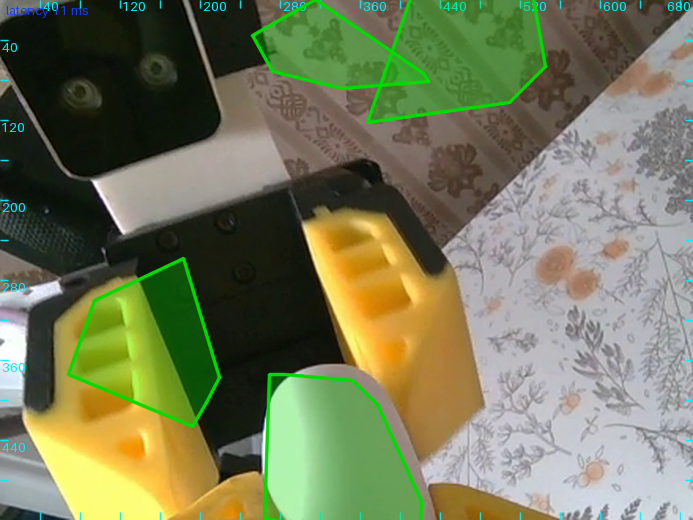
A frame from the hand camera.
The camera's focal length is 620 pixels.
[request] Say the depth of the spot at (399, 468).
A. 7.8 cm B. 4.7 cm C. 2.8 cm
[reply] A. 7.8 cm
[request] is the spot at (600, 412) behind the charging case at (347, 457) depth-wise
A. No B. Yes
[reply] B. Yes
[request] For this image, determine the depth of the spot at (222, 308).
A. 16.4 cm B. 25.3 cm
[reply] A. 16.4 cm
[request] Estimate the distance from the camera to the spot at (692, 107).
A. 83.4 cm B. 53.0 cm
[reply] B. 53.0 cm
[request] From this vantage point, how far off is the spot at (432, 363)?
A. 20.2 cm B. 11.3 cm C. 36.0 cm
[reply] B. 11.3 cm
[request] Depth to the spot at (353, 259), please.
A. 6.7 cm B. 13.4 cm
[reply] B. 13.4 cm
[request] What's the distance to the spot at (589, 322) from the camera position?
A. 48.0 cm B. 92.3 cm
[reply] A. 48.0 cm
